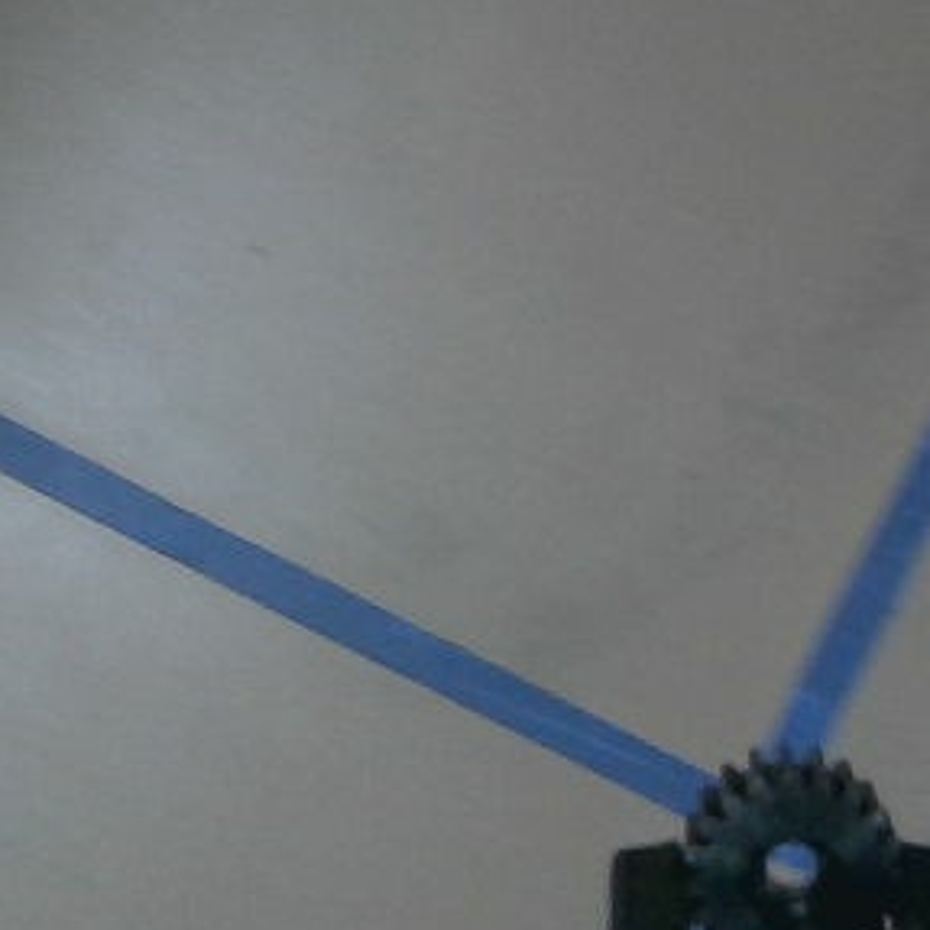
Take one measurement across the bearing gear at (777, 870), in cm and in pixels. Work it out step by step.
True span ≈ 1.9 cm
Opposite edges: (691, 870), (892, 870)
Span in pixels = 892 - 691 = 201 px
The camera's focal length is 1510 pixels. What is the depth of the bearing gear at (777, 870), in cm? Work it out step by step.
Distance from the camera = focal length * true span / span in pixels = 1510 * 1.9 / 201 = 14.3 cm
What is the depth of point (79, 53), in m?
0.26
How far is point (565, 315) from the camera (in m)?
0.26
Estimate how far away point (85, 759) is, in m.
0.28
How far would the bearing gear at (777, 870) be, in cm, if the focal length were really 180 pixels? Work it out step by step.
Distance from the camera = focal length * true span / span in pixels = 180 * 1.9 / 201 = 1.7 cm
